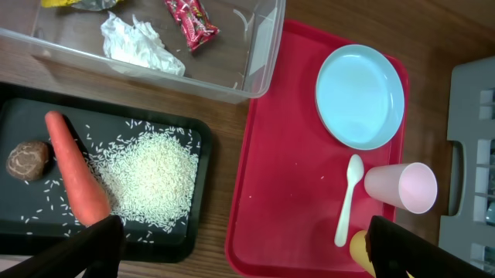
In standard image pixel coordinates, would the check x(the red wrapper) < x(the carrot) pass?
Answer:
no
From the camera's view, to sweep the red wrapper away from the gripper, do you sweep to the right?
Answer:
no
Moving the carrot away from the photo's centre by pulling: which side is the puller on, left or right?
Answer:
left
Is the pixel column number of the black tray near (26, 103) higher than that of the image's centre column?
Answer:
no
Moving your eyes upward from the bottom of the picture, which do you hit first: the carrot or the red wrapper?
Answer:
the carrot
